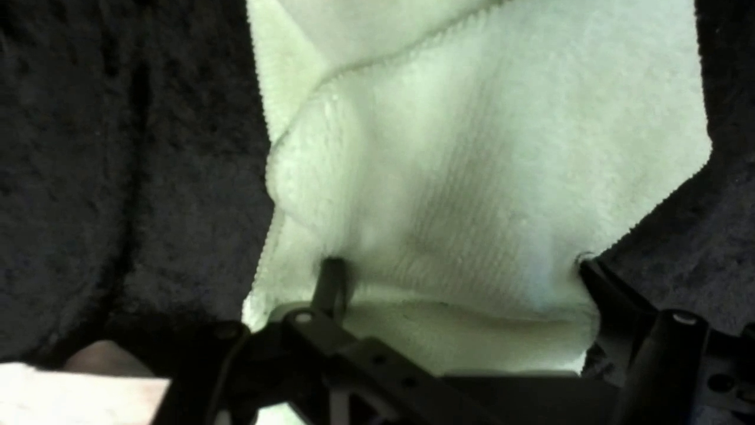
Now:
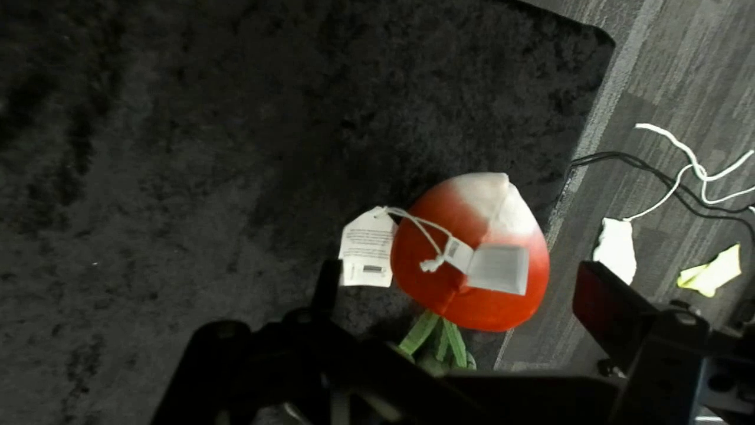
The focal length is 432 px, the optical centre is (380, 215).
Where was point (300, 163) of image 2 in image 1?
out of view
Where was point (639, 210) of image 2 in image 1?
out of view
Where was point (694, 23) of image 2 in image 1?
out of view
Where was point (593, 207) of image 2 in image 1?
out of view
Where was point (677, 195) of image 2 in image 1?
out of view
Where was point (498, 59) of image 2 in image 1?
out of view
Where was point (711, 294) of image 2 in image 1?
out of view
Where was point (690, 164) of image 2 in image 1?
out of view
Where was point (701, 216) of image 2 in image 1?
out of view
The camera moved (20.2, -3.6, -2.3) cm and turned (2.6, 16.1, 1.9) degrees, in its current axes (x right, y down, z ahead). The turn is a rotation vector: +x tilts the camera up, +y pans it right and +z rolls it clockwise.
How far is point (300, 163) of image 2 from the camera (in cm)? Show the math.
Match in image 1: out of view, so can't triangulate
Depth by eye: about 22.6 cm
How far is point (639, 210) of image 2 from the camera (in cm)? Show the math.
Match in image 1: out of view, so can't triangulate
Depth by eye: about 150.7 cm
